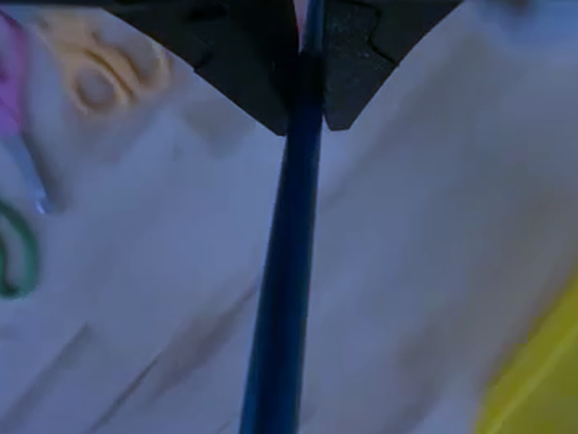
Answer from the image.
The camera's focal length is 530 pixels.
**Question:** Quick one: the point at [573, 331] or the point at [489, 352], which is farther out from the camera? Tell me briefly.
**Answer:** Probably the point at [489, 352].

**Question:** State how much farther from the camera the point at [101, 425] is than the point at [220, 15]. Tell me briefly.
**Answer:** That's about 27.6 cm.

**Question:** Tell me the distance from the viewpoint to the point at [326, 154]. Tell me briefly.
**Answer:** The depth is 27.7 cm.

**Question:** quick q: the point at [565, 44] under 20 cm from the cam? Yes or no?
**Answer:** No

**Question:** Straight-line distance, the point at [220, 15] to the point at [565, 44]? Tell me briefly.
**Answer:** The distance is about 23.4 cm.

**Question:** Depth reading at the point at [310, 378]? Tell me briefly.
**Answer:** Roughly 30.0 cm.

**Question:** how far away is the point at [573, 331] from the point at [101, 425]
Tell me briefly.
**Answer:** Roughly 27.5 cm.

